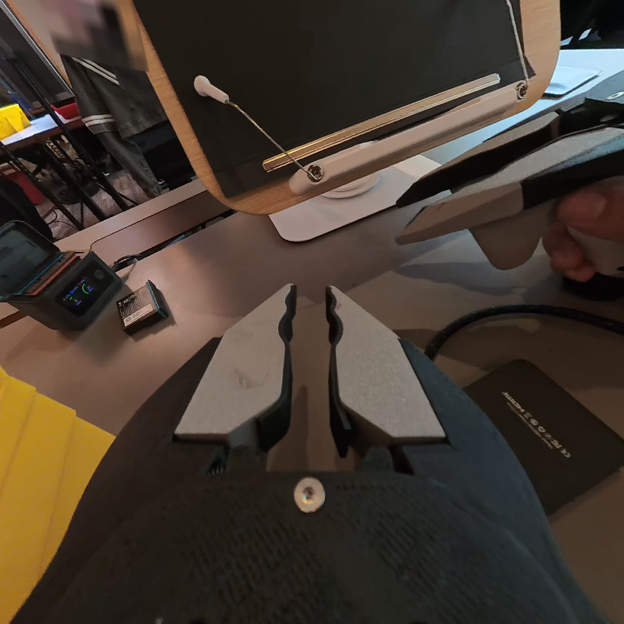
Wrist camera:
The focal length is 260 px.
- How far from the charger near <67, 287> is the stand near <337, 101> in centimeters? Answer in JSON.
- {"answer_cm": 29.3}
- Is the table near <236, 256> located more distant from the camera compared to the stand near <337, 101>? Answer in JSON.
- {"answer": true}
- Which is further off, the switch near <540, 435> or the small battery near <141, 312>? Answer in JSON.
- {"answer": "small battery"}
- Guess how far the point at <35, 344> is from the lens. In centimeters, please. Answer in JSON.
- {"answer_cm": 27.2}
